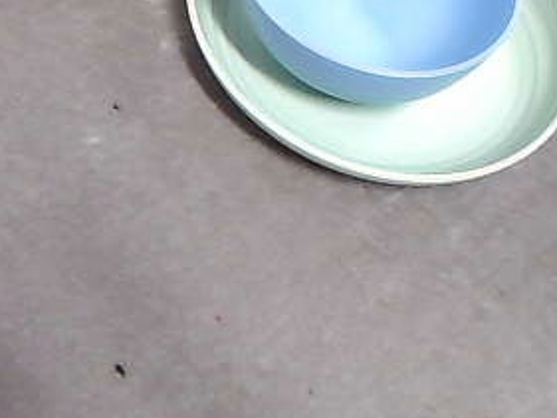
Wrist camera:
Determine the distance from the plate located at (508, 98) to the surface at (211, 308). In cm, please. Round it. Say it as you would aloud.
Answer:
twenty centimetres
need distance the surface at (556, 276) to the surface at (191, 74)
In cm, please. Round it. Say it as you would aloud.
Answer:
nineteen centimetres
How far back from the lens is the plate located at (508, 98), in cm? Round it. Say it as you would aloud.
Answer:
forty-six centimetres
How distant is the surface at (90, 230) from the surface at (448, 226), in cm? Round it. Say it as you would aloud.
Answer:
sixteen centimetres
